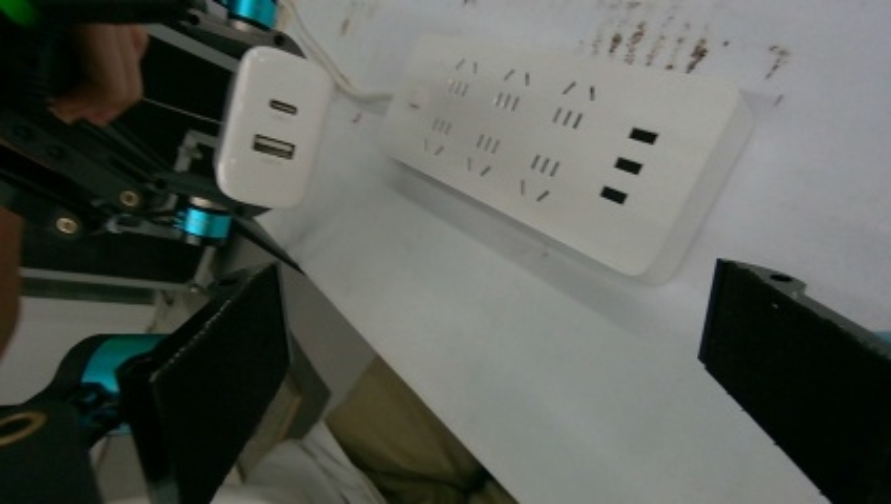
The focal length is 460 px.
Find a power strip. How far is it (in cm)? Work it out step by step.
Location: (589, 143)
Edge pixels: (518, 218), (596, 62)
Size in pixels = sqrt((596 - 518)^2 + (218 - 62)^2) = 174 px
Real size: about 8.3 cm
Distance = focal length * real size / size in pixels = 460 * 8.3 / 174 = 21.9 cm
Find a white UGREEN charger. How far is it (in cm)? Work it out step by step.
Location: (282, 87)
Edge pixels: (251, 202), (291, 56)
Size in pixels = sqrt((291 - 251)^2 + (202 - 56)^2) = 151 px
Real size: about 4.6 cm
Distance = focal length * real size / size in pixels = 460 * 4.6 / 151 = 14.0 cm
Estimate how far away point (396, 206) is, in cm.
34.4
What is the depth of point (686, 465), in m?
0.188
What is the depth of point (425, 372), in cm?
29.5
